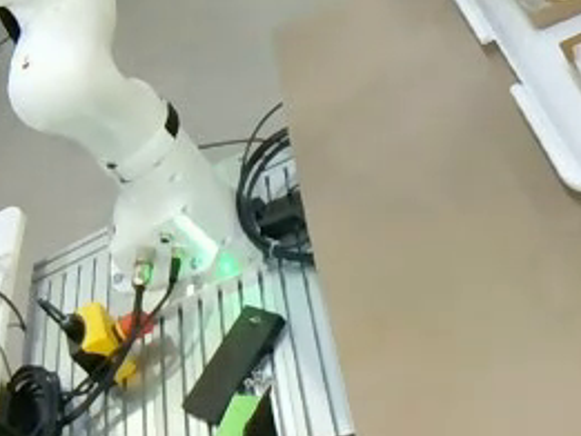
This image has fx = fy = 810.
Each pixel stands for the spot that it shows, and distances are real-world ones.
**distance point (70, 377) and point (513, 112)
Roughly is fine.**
67 cm

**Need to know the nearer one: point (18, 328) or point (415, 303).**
Point (415, 303)

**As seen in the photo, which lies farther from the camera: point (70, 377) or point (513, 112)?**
Point (70, 377)

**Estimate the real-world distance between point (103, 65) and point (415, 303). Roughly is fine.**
45 cm

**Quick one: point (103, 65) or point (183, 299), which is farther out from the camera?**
Point (183, 299)

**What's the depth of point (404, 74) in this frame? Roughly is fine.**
92 cm

